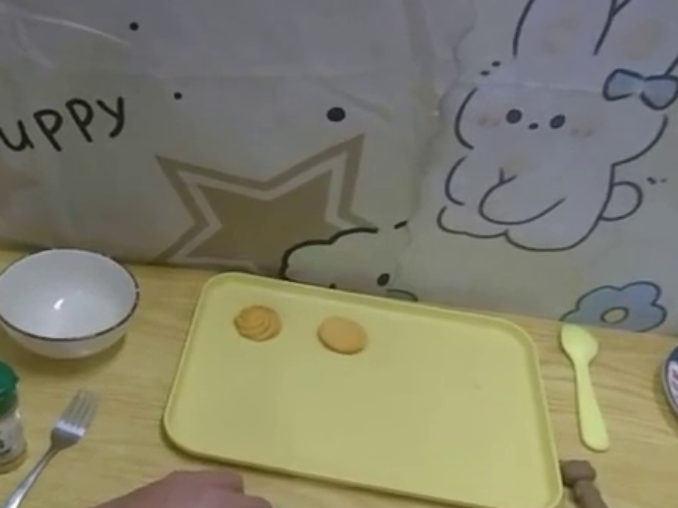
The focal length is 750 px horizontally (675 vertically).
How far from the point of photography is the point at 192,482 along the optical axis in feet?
1.368

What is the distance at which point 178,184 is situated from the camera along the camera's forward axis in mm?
620

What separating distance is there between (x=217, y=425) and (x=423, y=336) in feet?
0.718

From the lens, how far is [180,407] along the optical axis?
0.562 metres

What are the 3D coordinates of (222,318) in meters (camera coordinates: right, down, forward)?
(-0.103, 0.063, 0.646)

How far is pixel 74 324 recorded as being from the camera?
58.1 cm

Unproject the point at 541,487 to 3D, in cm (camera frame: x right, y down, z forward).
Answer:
(15.1, 19.6, 57.6)

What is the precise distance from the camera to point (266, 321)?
653 mm

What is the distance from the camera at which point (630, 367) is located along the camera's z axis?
2.361 feet

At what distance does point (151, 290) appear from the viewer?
2.167 ft

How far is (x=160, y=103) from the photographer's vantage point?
560 millimetres

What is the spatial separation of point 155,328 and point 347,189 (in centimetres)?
20.8

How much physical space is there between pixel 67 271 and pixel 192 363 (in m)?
0.132

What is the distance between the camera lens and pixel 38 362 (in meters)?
0.569

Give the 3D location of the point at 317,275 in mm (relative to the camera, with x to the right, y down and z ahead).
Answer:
(-21, 22, 706)

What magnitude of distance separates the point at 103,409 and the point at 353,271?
0.274 m
